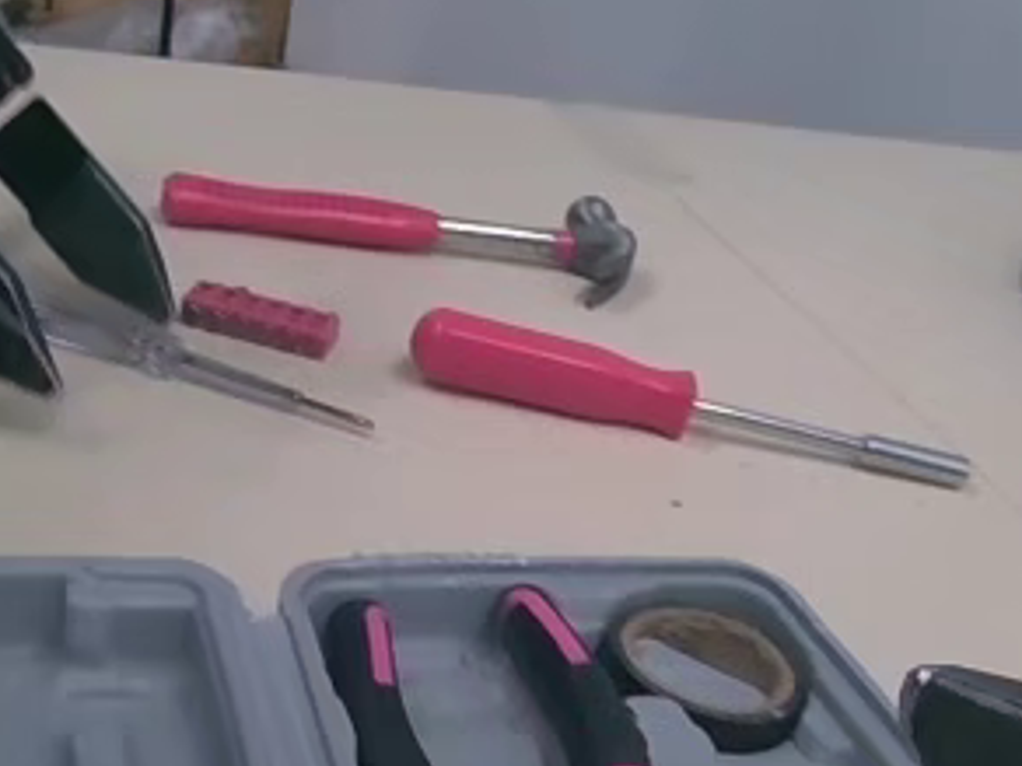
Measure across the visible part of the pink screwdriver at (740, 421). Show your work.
Physical span ≈ 17.4 cm
Endpoints: (415, 340), (969, 478)
Apparent span = √((969 − 415)² + (478 − 340)²) = 571 px
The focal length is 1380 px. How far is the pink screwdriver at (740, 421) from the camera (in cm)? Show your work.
Distance from the camera = focal length × physical span / apparent span = 1380 × 17.4 / 571 = 42.1 cm
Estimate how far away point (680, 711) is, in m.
0.277
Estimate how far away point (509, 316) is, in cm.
47.4
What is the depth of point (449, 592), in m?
0.294
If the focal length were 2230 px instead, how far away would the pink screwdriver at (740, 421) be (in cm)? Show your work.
Distance from the camera = focal length × physical span / apparent span = 2230 × 17.4 / 571 = 68.0 cm
